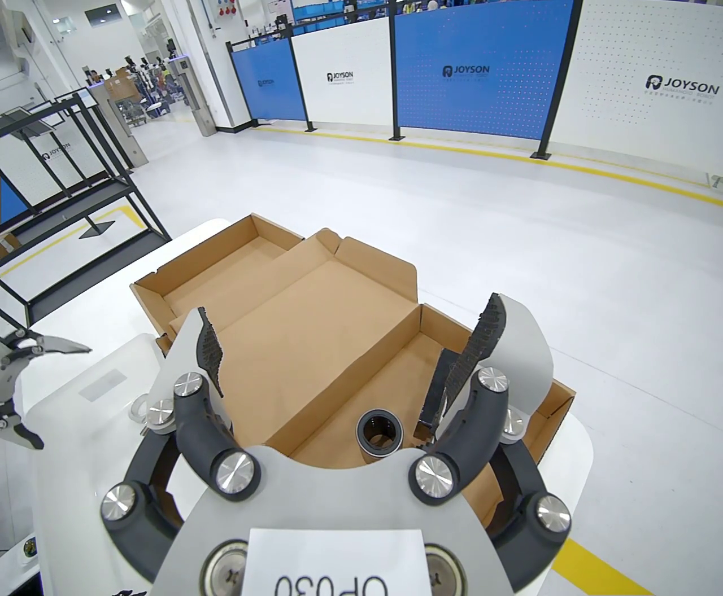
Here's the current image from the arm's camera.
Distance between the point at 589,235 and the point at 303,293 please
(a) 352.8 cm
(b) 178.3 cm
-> (b)
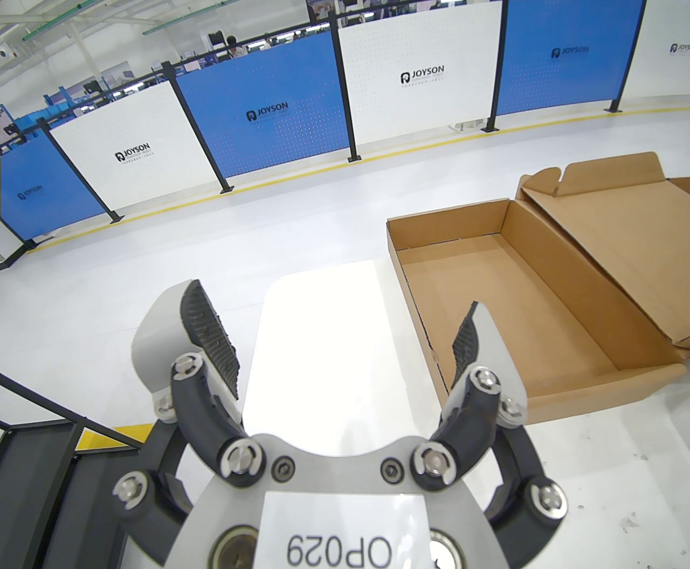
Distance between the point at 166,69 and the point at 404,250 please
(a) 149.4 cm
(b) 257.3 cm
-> (b)
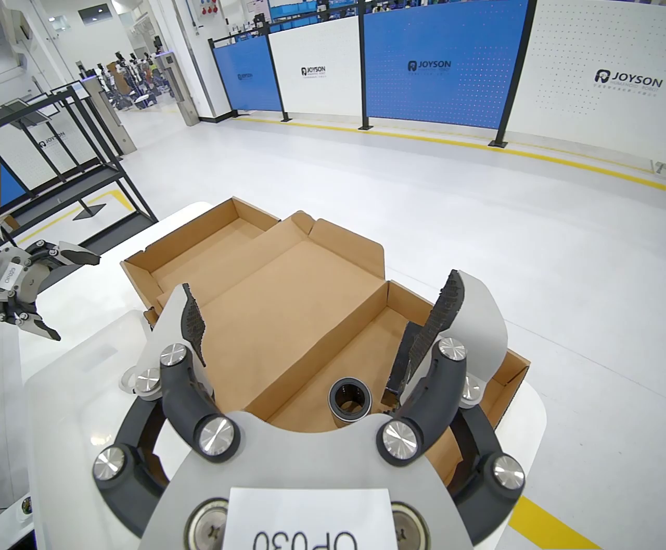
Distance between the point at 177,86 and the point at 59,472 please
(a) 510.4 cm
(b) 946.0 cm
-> (a)
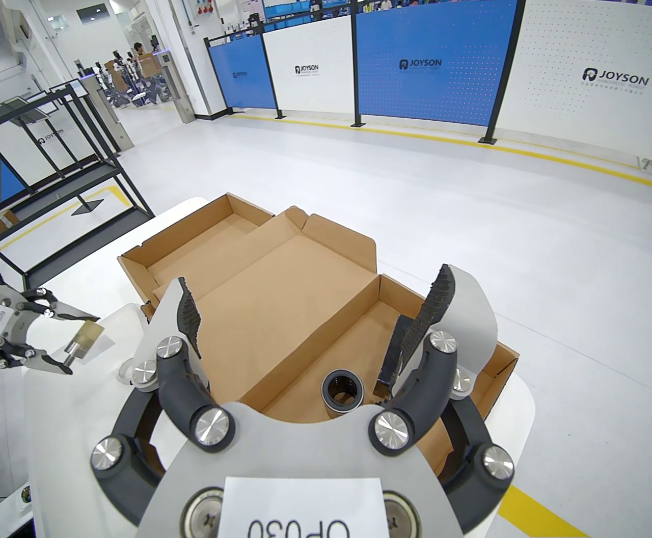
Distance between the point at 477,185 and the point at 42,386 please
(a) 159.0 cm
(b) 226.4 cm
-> (b)
